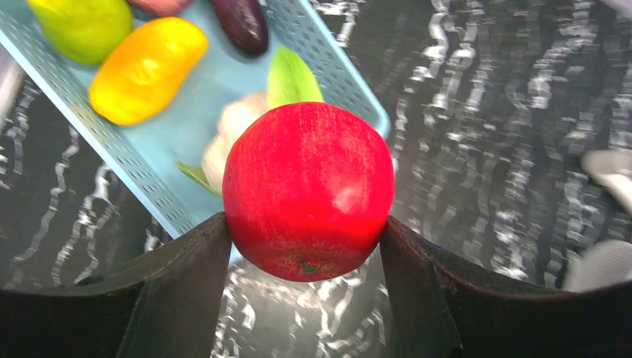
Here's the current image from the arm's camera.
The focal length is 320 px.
Which has the larger depth value, the surface at x=510, y=32 or the surface at x=132, y=51?
Answer: the surface at x=510, y=32
Distance of the surface at x=433, y=127 from the lens? Roughly is fine.
Answer: 16 inches
Along the viewing direction, how far away is the surface at x=416, y=101? Roughly is fine.
Answer: 16 inches
Let me know the depth of the surface at x=373, y=307. Roughly is fine.
Answer: 15 inches
The surface at x=235, y=331 and the surface at x=256, y=177: which is further from the camera?
Answer: the surface at x=235, y=331
I want to know how far the surface at x=132, y=51 is from the surface at x=416, y=101. Roughly is fine.
Answer: 12 inches
